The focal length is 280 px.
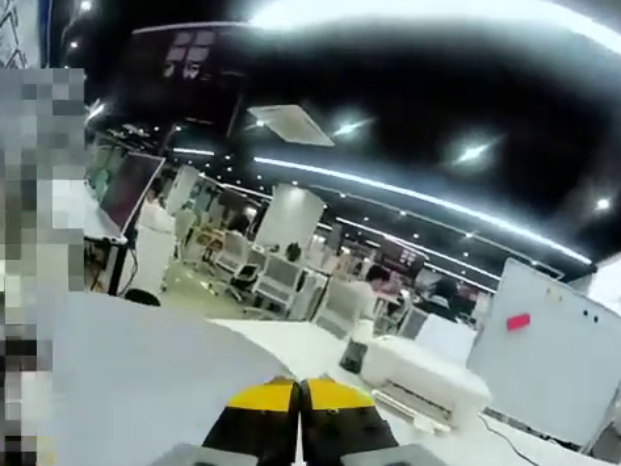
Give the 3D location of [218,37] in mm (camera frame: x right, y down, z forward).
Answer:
(-252, -570, 615)

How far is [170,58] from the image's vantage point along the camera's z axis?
2.141 ft

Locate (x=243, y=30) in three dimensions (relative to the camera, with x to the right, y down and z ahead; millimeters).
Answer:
(-176, -569, 602)

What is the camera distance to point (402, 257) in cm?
312.8

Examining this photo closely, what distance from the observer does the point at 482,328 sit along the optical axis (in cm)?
88.5

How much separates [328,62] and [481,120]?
1615 millimetres

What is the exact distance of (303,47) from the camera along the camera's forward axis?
2286mm

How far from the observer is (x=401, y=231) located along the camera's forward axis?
15.181 feet

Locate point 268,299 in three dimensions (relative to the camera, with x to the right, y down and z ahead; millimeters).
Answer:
(-491, 781, 3142)

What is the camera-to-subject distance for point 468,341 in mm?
874

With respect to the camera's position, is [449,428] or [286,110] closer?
[449,428]

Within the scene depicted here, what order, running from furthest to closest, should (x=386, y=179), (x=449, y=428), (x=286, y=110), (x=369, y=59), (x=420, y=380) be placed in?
(x=386, y=179), (x=286, y=110), (x=369, y=59), (x=420, y=380), (x=449, y=428)

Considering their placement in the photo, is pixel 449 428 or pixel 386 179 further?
pixel 386 179

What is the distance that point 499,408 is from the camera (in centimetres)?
73.7

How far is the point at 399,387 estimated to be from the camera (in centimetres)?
73.3

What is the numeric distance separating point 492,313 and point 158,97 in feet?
4.593

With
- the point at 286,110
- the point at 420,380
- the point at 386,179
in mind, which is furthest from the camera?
the point at 386,179

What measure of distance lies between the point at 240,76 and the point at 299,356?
0.826 m

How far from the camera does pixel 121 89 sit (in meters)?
0.701

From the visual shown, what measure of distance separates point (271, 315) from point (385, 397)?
2.816 meters

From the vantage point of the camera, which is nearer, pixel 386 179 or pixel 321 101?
pixel 321 101

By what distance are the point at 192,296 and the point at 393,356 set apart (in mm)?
2903

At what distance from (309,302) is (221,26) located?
3587 mm
